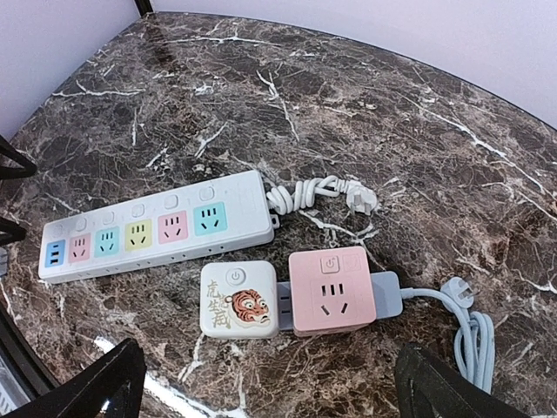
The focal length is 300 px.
From the camera, how far is the pink cube adapter at (331, 289)? Measure in cm. Number only. 20.6
depth from camera for the surface at (224, 117)
Measure in cm. Number only. 41.2
How far off is the plug at (457, 292) from whoever took this picture? Measure in cm. Number only. 24.6
Taking the white tiger cube adapter at (239, 301) as the closer one, how much farther is the surface at (94, 303)? Measure in cm. Number only. 9.3
Estimate the distance from the camera to the surface at (418, 196). Measure in cm. Number only. 32.8
